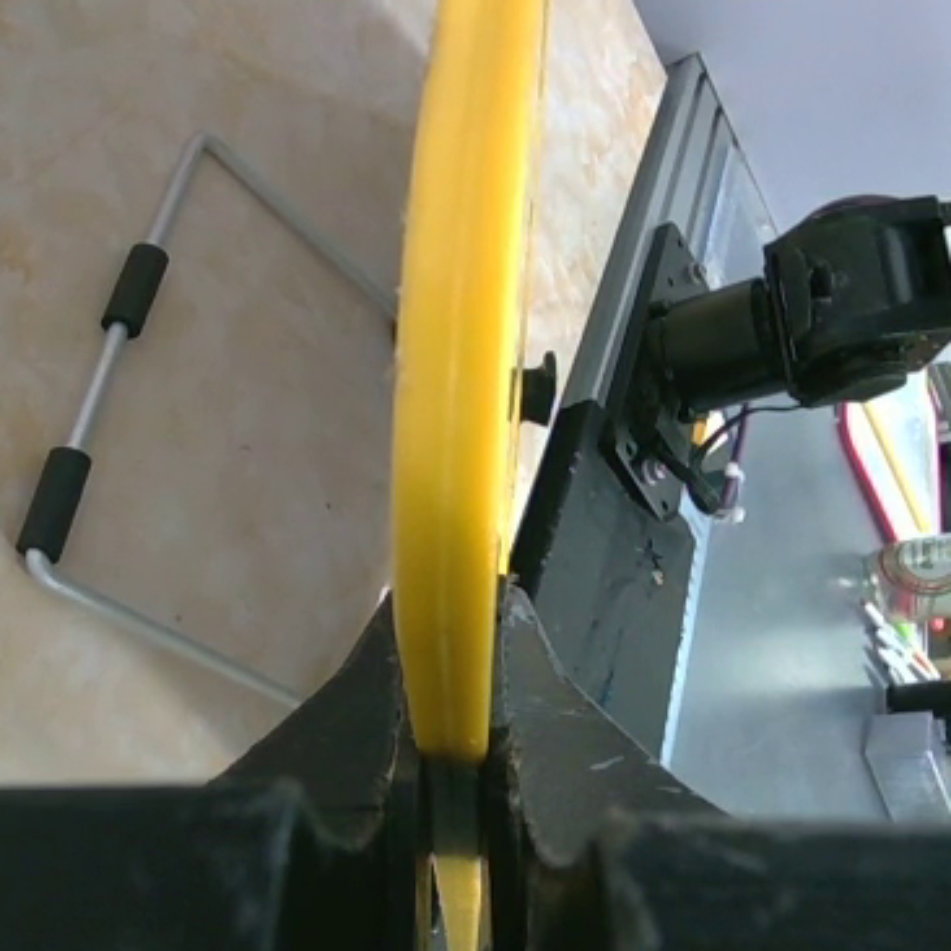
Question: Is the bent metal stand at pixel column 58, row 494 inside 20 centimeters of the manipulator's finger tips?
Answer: Yes

